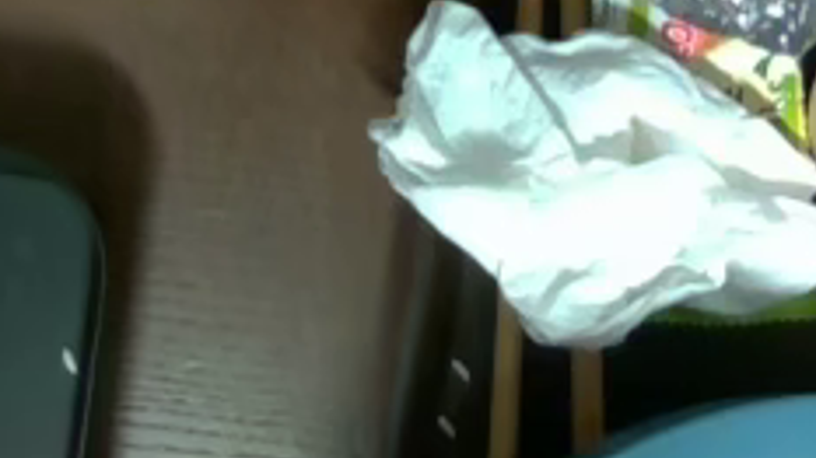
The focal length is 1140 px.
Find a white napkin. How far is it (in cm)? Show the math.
Location: (600, 176)
Edge pixels: (431, 9), (736, 313)
Size in the image = √((736 − 431)² + (313 − 9)²) = 431 px
Physical size ≈ 9.8 cm
Depth = focal length × physical size / size in the image = 1140 × 9.8 / 431 = 25.9 cm
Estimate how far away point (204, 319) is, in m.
0.28
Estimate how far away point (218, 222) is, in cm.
28.0
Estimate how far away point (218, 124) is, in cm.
27.8
